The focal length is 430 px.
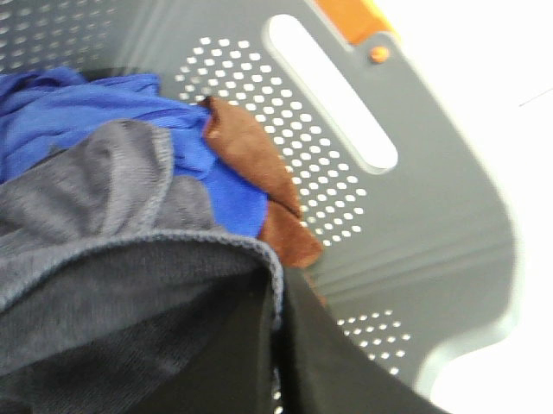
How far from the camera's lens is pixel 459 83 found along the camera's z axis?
0.726 meters

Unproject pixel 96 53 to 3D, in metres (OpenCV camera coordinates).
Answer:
(-0.115, -0.086, 0.277)

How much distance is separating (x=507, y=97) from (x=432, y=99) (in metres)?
0.690

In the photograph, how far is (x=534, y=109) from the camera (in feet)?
2.660

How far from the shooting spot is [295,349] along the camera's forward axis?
0.258 ft

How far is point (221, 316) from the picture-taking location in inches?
4.91

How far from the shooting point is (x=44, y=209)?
7.47 inches

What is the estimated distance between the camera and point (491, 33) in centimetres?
78.4

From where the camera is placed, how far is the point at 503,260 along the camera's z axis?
0.702 ft

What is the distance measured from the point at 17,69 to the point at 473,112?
0.673 m

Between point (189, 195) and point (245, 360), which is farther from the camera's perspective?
point (189, 195)

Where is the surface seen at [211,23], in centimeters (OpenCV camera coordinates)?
(-4.0, -10.4, 27.0)

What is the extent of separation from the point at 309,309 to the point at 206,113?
8.67 inches

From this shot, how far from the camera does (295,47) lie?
258mm

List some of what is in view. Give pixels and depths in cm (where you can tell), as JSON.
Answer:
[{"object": "blue cloth", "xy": [77, 112], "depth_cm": 25.3}, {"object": "brown cloth", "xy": [260, 164], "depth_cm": 28.5}, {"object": "grey perforated basket", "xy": [415, 224], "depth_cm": 26.3}, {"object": "slot handle", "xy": [333, 91], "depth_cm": 26.0}, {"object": "towel", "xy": [112, 285]}]

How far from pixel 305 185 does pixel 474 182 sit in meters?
0.113

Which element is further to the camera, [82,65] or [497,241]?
[82,65]

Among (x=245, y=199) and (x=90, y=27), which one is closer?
(x=90, y=27)
